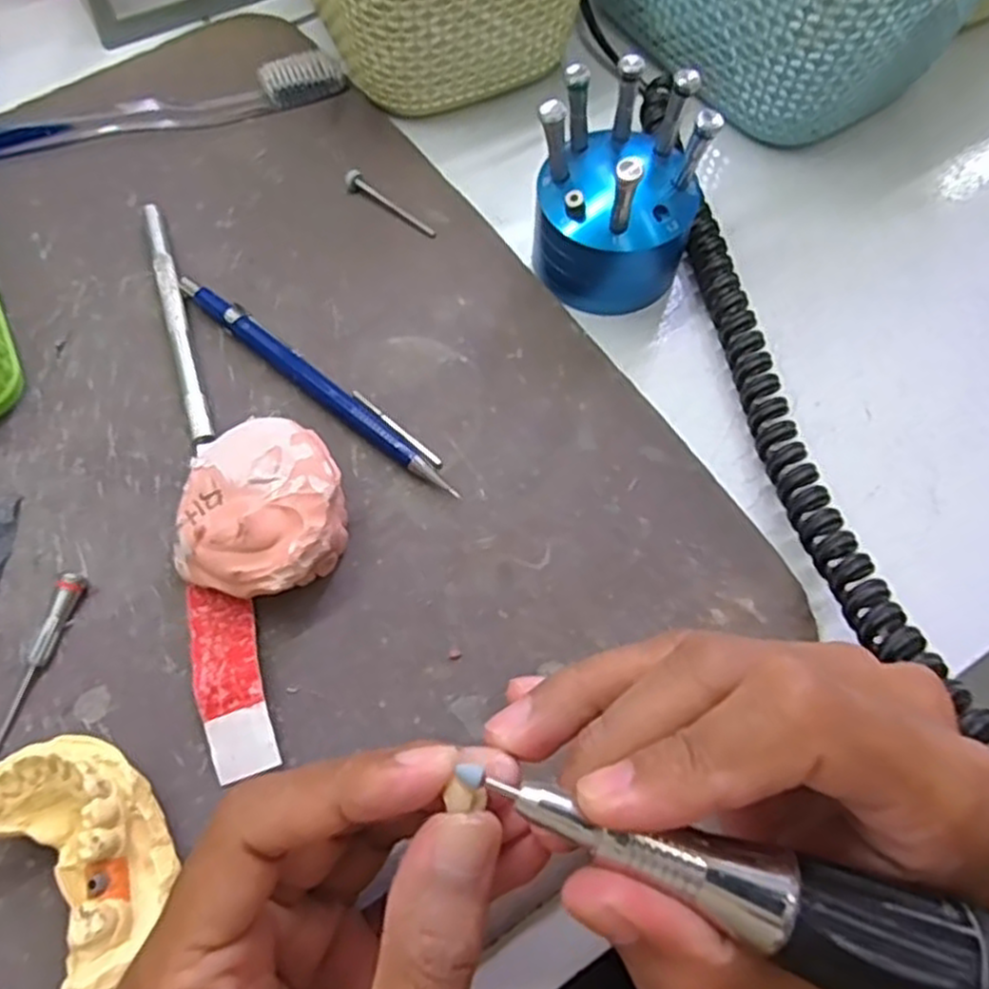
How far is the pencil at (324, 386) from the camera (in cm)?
27.6
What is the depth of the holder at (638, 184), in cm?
27.4
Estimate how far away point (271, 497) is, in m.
0.23
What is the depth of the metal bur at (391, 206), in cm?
31.2
